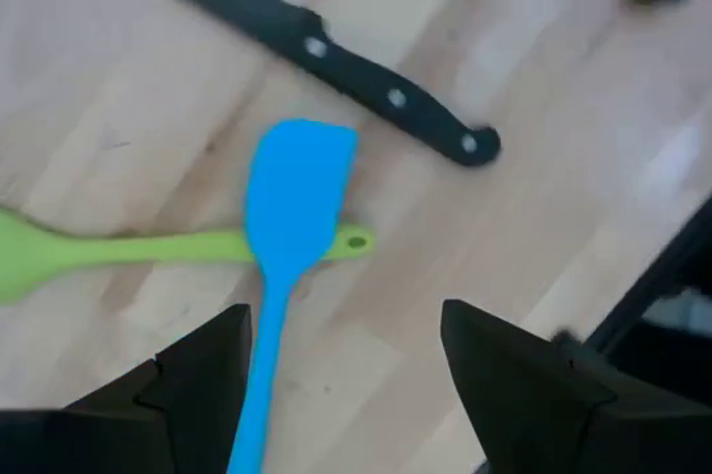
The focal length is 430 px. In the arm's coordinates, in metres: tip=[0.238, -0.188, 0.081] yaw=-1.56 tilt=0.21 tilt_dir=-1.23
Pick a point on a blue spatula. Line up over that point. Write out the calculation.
Blue spatula: pixel (281, 263)
Spot straight below the gripper: (294, 238)
Gap right in the image ≈ -0.005 m
Gap up in the image ≈ -0.012 m
Image right, in the arm's axes = (cos(yaw), sin(yaw)) = (cos(-1.56), sin(-1.56)) = (0.011, -1.000)
Image up, in the arm's axes = (-sin(yaw), cos(yaw)) = (1.000, 0.011)
Move = gap right · image right + gap up · image up = -0.005 · (0.011, -1.000) + (-0.012) · (1.000, 0.011) = (-0.012, 0.005) m
New position = tip + move = (0.238, -0.188) + (-0.012, 0.005) = (0.226, -0.183) m
Length of the move = √((-0.012)² + 0.005²) = 0.013 m
Already lined up (within 0.02 m)? 0.013 < 0.02, so yes
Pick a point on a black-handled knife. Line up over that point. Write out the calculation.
Black-handled knife: pixel (354, 79)
Spot straight below the gripper: (294, 238)
Gap right in the image ≈ 0.027 m
Gap up in the image ≈ 0.064 m
Image right, in the arm's axes = (cos(yaw), sin(yaw)) = (cos(-1.56), sin(-1.56)) = (0.011, -1.000)
Image up, in the arm's axes = (-sin(yaw), cos(yaw)) = (1.000, 0.011)
Move = gap right · image right + gap up · image up = 0.027 · (0.011, -1.000) + 0.064 · (1.000, 0.011) = (0.064, -0.026) m
New position = tip + move = (0.238, -0.188) + (0.064, -0.026) = (0.302, -0.214) m
Length of the move = √(0.064² + (-0.026)²) = 0.069 m
Already lined up (within 0.02 m)? 0.069 ≥ 0.02, so no
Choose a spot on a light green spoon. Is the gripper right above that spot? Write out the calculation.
Light green spoon: pixel (11, 253)
Spot straight below the gripper: (294, 238)
Gap right in the image ≈ -0.118 m
Gap up in the image ≈ -0.007 m
Image right, in the arm's axes = (cos(yaw), sin(yaw)) = (cos(-1.56), sin(-1.56)) = (0.011, -1.000)
Image up, in the arm's axes = (-sin(yaw), cos(yaw)) = (1.000, 0.011)
Move = gap right · image right + gap up · image up = -0.118 · (0.011, -1.000) + (-0.007) · (1.000, 0.011) = (-0.008, 0.118) m
New position = tip + move = (0.238, -0.188) + (-0.008, 0.118) = (0.230, -0.070) m
Length of the move = √((-0.008)² + 0.118²) = 0.118 m
Lined up (within 0.02 m)? 0.118 ≥ 0.02, so no
